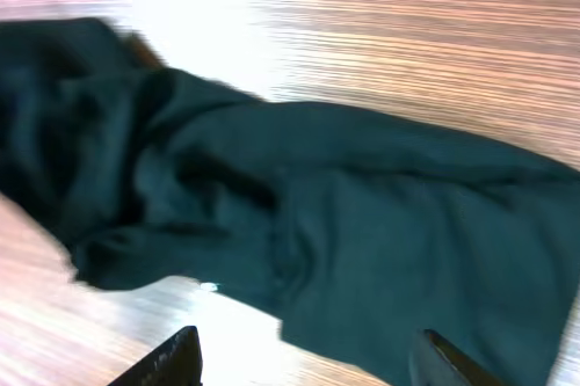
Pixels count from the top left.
Say whether the arm needs to shift left or right to align with the garment at <378, 224>.
A: right
B: left
A
